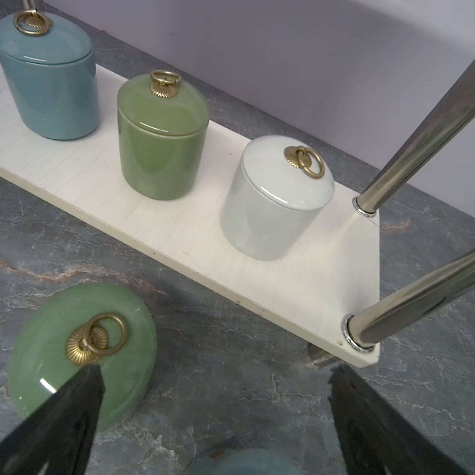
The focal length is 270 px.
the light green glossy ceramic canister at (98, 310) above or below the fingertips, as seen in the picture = Above.
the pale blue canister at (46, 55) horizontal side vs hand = Left.
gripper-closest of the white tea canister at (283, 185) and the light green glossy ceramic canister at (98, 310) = The light green glossy ceramic canister.
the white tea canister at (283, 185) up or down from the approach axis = Up.
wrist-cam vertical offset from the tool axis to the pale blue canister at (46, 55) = 4.3 in up.
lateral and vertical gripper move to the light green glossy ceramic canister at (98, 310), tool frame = 2.8 in left, 1.0 in down.
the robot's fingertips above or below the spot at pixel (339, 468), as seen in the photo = Above.
